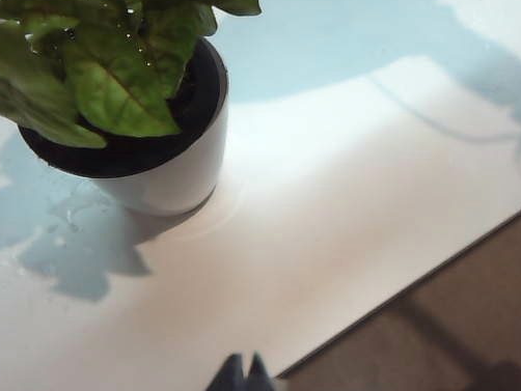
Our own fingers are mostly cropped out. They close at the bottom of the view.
What three-part shift, in the hand's frame, reaches the potted plant located at (127, 90)? I'd say 7.5 centimetres left, 0.5 centimetres up and 16.7 centimetres forward.
